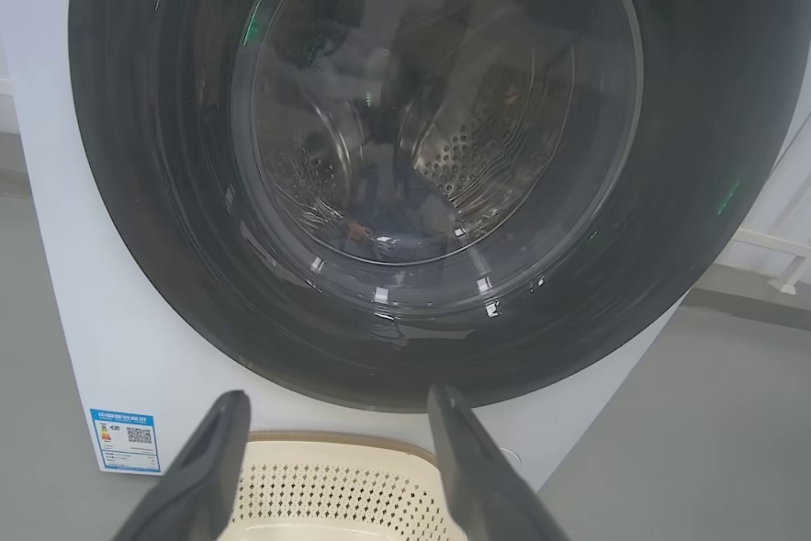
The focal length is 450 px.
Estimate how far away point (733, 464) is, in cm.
78.9
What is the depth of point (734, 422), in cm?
89.4
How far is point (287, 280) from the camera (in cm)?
37.7
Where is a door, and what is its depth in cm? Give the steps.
Pixel: (177, 229)
Opposite edges: (106, 206), (750, 206)
Apparent size = 750 - 106 = 644 px
True size ≈ 45.2 cm
Depth = focal length · true size / apparent size = 450 · 45.2 / 644 = 31.6 cm
